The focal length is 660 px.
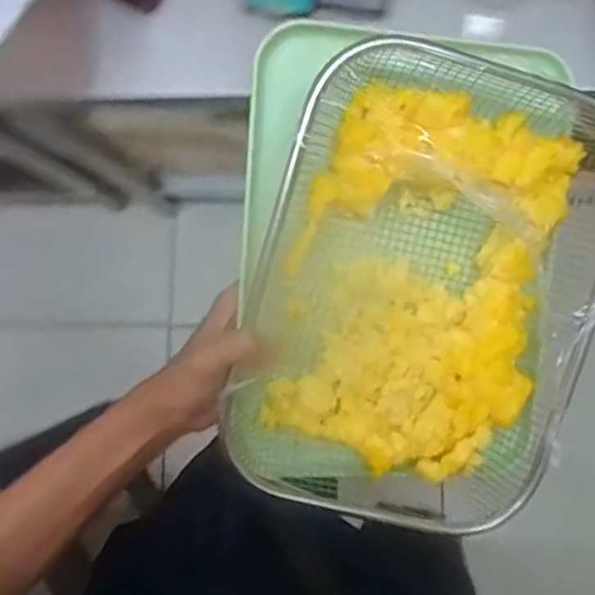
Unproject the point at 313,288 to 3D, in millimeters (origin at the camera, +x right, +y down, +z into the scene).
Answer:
(11, -6, 450)

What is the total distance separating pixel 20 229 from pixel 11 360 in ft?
1.118

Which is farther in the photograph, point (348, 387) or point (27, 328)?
point (27, 328)

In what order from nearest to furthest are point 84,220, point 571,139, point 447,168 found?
point 447,168, point 571,139, point 84,220

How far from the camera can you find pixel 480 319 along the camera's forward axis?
1.450 ft

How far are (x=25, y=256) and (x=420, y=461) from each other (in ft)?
4.787

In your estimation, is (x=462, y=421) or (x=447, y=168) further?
(x=462, y=421)

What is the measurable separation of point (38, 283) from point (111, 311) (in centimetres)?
19.1

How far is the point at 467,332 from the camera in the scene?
17.78 inches

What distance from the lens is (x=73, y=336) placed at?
1744mm

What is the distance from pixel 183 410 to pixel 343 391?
0.374ft

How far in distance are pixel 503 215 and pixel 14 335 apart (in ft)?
5.277

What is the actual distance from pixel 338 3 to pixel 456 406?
1.513ft

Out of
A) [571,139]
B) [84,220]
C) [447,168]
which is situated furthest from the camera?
[84,220]

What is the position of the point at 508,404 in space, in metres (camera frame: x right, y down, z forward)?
(0.143, 0.072, 0.444)

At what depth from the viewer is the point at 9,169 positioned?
1.532m

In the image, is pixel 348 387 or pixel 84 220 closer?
pixel 348 387

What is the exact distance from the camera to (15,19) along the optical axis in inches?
28.98

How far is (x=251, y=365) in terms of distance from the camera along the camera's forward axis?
0.399 meters

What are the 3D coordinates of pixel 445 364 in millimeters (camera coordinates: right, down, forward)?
(102, 45, 451)

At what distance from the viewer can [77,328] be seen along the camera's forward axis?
5.711 ft

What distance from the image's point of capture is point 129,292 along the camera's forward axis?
5.599ft

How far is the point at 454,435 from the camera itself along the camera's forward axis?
18.17 inches
